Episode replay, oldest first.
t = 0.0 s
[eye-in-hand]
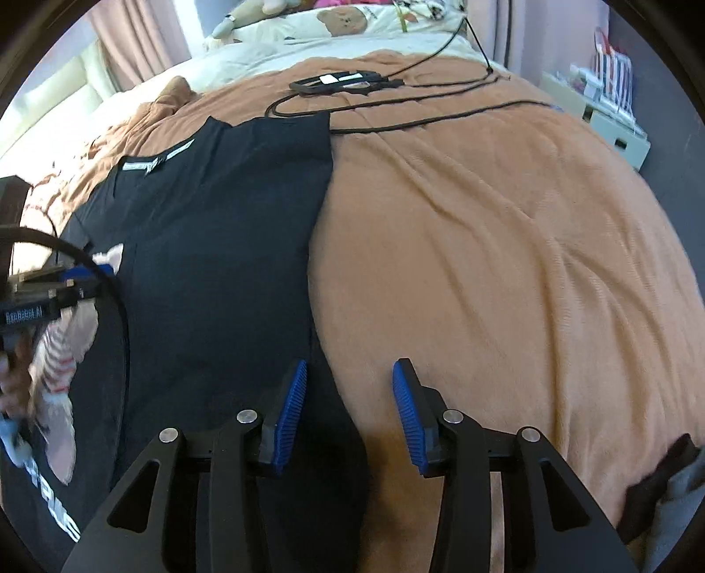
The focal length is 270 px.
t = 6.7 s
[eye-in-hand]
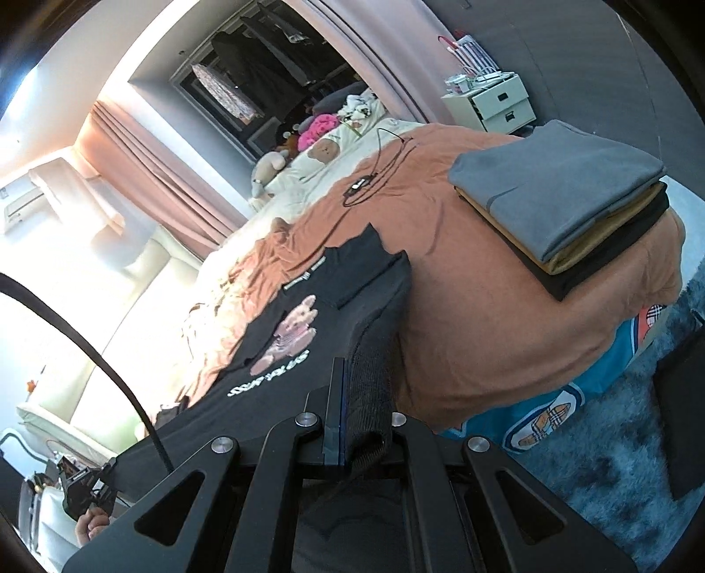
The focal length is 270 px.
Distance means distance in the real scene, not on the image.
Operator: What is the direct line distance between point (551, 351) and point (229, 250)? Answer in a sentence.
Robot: I get 1.580 metres.
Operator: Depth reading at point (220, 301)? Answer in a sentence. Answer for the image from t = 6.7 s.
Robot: The camera is 1.236 metres from point (220, 301).
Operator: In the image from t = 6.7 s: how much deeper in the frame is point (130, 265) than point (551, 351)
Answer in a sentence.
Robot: My estimate is 1.272 metres.
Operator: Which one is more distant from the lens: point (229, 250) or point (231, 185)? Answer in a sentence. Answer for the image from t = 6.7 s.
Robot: Point (231, 185) is further away.
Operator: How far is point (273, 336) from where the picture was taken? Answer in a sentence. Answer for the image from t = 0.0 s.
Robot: Its depth is about 0.156 metres.
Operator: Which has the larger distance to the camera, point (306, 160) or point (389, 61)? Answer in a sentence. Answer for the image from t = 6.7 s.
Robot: That's point (306, 160).
